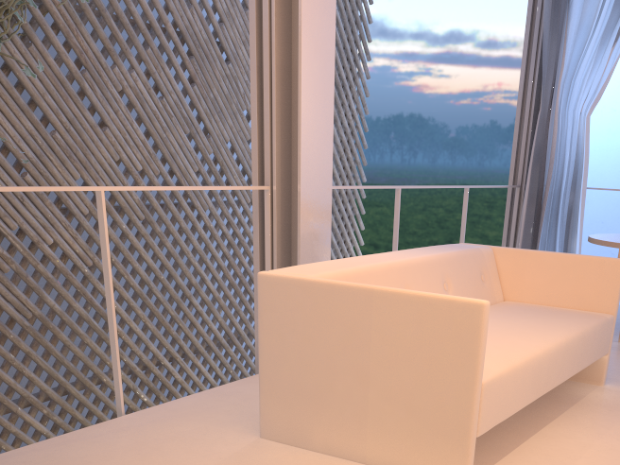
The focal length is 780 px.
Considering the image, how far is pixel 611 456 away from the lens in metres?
1.58

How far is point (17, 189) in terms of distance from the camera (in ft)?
5.28

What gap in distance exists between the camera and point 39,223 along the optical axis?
3.51 metres

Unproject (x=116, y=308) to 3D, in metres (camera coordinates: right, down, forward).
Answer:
(-0.92, 0.36, 3.90)

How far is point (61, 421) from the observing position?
3.55 metres

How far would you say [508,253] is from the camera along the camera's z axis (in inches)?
91.8

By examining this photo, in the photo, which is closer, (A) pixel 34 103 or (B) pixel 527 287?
(B) pixel 527 287

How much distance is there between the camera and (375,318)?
1.48 meters

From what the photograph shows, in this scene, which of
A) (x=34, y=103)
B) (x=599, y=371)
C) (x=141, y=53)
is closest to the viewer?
(x=599, y=371)

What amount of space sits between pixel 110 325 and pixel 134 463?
392 millimetres

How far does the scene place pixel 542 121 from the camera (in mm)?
3604

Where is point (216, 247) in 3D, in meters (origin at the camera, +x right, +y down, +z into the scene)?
(-0.53, 0.10, 4.74)

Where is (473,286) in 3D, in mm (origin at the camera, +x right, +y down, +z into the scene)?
(445, 138, 2185)

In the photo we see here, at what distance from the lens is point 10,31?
3429 mm

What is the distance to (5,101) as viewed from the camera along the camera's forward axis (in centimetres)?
340

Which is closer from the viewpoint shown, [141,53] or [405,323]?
[405,323]

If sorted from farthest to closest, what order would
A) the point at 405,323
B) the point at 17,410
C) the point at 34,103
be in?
the point at 34,103 > the point at 17,410 > the point at 405,323

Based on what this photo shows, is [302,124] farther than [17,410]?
No

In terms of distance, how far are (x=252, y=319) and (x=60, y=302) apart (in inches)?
63.3

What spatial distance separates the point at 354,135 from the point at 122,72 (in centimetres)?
243

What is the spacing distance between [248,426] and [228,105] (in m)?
3.14

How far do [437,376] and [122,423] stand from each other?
749 millimetres

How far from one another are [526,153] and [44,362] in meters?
2.31
